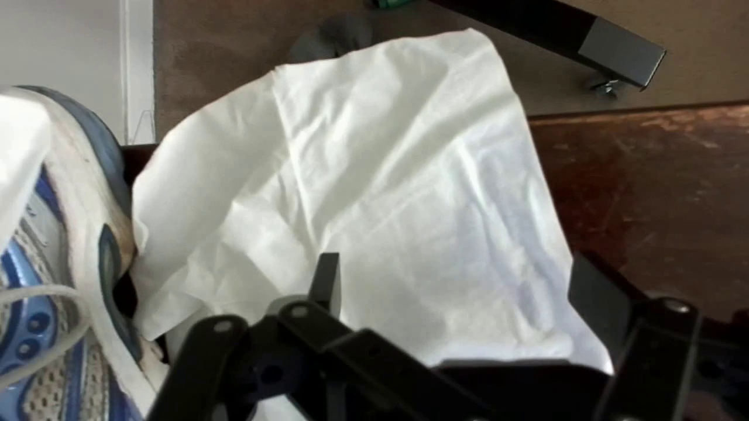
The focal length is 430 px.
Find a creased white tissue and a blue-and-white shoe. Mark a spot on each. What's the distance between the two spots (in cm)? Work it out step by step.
Creased white tissue: pixel (409, 187), depth ≈ 18.1 cm
Blue-and-white shoe: pixel (90, 258), depth ≈ 18.3 cm
Gap in the image plane ≈ 13.9 cm
Depth gap = 18.3 - 18.1 = 0.2 cm
Straight-line distance = sqrt(gap in the image plane^2 + depth gap^2) = sqrt(13.9^2 + 0.2^2) = 13.9 cm
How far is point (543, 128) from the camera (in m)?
0.173
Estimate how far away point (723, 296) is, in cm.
16.1
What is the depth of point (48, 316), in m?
0.163
